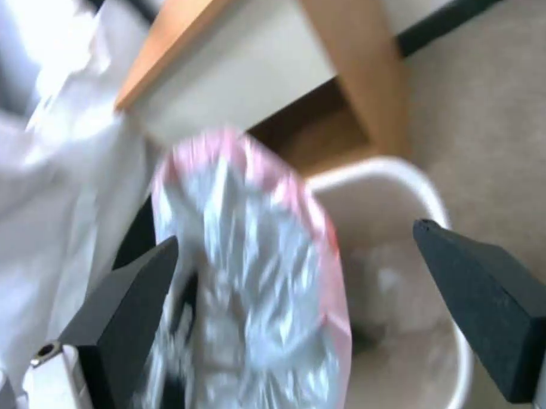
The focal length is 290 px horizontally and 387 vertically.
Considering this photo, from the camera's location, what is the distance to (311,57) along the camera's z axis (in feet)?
1.29

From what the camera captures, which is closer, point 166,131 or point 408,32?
point 166,131

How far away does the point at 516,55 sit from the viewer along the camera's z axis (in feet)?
1.78

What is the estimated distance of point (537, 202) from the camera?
1.448 ft

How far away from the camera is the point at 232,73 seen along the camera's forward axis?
0.43m

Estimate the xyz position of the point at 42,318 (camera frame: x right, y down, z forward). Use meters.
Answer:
(-0.332, 0.123, 0.411)

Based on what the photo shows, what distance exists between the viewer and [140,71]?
47.5 cm

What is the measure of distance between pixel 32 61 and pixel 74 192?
314 millimetres

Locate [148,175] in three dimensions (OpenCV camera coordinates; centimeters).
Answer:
(-26.7, -4.7, 62.2)

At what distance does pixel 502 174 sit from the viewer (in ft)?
1.60

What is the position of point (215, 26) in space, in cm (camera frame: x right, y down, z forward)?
(-7.5, -17.7, 38.4)

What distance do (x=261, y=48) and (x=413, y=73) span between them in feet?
1.50

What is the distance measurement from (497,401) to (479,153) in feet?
1.04

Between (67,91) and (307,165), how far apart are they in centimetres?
50.8

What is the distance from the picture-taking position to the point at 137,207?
0.59 m

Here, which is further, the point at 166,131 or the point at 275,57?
the point at 166,131

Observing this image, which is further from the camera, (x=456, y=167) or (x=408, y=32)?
(x=408, y=32)

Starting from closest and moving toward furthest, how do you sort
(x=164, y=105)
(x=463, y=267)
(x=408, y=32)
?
(x=463, y=267), (x=164, y=105), (x=408, y=32)

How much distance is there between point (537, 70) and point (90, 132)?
829 millimetres

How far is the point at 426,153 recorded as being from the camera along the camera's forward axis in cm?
59.1

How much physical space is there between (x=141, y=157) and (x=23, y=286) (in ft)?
0.92

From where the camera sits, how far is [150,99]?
1.630 feet

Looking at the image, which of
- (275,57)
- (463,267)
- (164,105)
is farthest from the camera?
(164,105)
